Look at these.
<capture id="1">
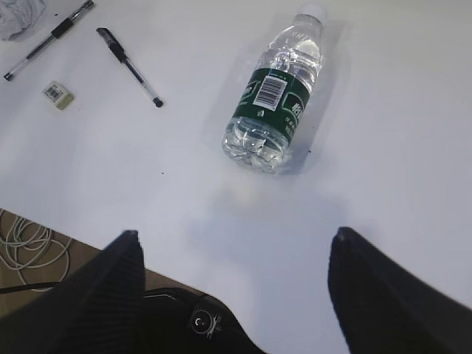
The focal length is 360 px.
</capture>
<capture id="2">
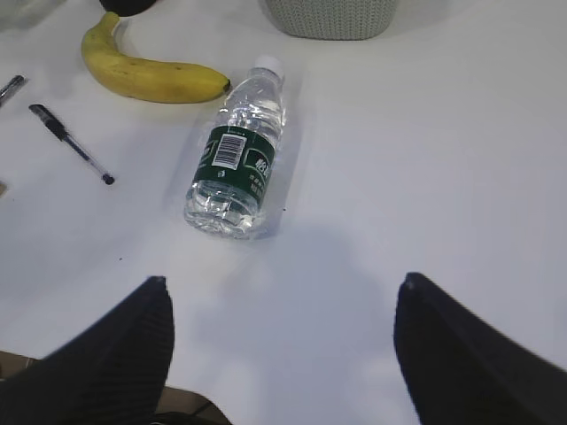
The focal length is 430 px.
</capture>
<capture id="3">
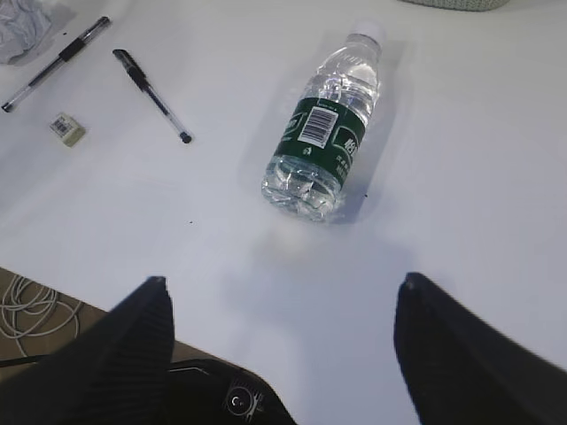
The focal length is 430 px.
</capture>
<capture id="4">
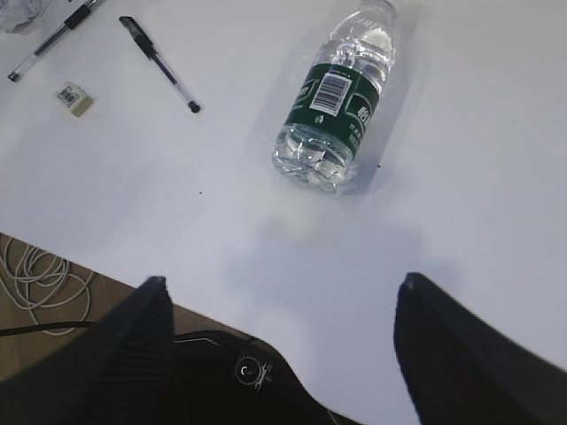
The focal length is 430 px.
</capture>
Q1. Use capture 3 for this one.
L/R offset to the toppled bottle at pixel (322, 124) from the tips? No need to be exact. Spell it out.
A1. right by thirty-six millimetres

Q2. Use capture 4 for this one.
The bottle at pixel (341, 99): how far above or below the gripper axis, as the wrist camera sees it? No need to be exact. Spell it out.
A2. up by seven millimetres

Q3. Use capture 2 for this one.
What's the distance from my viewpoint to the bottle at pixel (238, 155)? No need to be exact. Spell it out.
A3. three hundred fifty-six millimetres

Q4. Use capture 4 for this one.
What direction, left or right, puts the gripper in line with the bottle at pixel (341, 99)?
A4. right

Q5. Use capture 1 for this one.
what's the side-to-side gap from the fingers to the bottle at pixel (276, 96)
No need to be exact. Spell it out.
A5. right by forty-two millimetres

